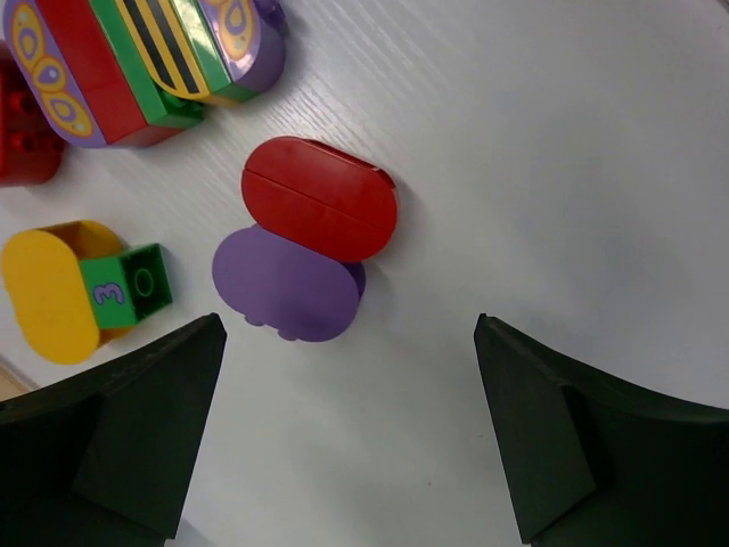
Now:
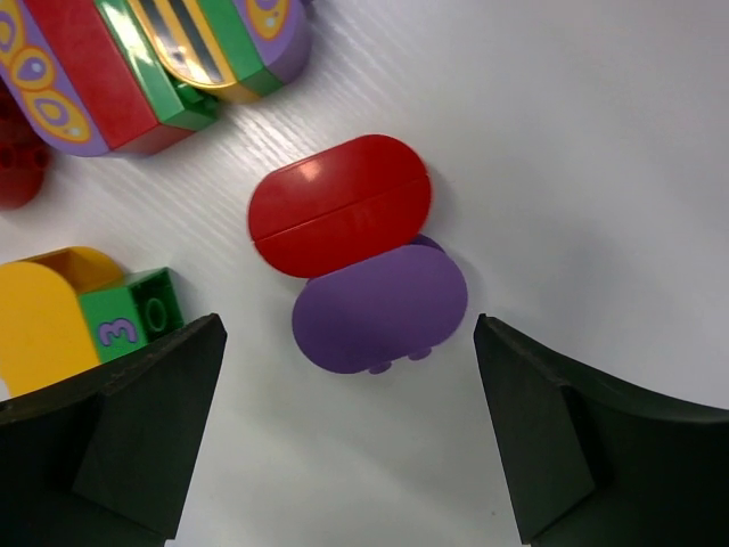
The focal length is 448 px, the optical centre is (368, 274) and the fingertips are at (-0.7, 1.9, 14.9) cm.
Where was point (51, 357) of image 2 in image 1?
[56, 310]
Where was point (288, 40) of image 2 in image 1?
[253, 60]
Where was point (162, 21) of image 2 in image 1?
[152, 41]
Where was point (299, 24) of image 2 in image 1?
[263, 46]
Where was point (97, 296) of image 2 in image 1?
[94, 263]
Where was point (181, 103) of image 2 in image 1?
[165, 108]
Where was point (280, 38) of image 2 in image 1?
[246, 58]
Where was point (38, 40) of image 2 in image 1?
[54, 51]
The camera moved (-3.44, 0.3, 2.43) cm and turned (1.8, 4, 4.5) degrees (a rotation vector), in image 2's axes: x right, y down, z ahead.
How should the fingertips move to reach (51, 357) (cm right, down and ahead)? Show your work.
Match in image 1: (56, 310)
Lens distortion: small
Without the rotation = (56, 310) rotated by (-1.8, -4, -4.5) degrees = (10, 354)
Parallax in x = 10 - 51 = -41 px
Pixels from centre = 10 - 368 = -358 px
Depth = (focal length · move right - pixels from centre · move ahead) / parallax = (448 · (-3.44) - (-358) · 2.43) / (-41) = (-1541.12 - (-869.94)) / (-41) = -671.18 / (-41) = 16.4 cm
Right of the camera ≈ -11.8 cm
Down from the camera ≈ 3.1 cm
From the fingertips = (right, down, depth) - fingertips = (-11.8, 3.1, 16.4) - (-0.7, 1.9, 14.9) = (-11.1, 1.2, 1.5) cm
If I closed now, would that point be between the fingertips? no
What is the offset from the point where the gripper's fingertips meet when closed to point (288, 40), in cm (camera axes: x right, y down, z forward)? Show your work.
Match in image 1: (253, 60)
Lens distortion: small
Without the rotation = (253, 60) rotated by (-1.8, -4, -4.5) degrees = (205, 84)
Parallax in x = 205 - 288 = -83 px
Pixels from centre = 205 - 368 = -163 px
Depth = (focal length · move right - pixels from centre · move ahead) / parallax = (448 · (-3.44) - (-163) · 2.43) / (-83) = (-1541.12 - (-396.09)) / (-83) = -1145.03 / (-83) = 13.8 cm
Right of the camera = (x - centre x) · depth / focal length = (288 - 368) · 13.8 / 448 = -2.5 cm
Down from the camera = (y - centre y) · depth / focal length = (40 - 274) · 13.8 / 448 = -7.2 cm
From the fingertips = (right, down, depth) - fingertips = (-2.5, -7.2, 13.8) - (-0.7, 1.9, 14.9) = (-1.8, -9.1, -1.1) cm
If I closed now, would that point be between the fingertips? no
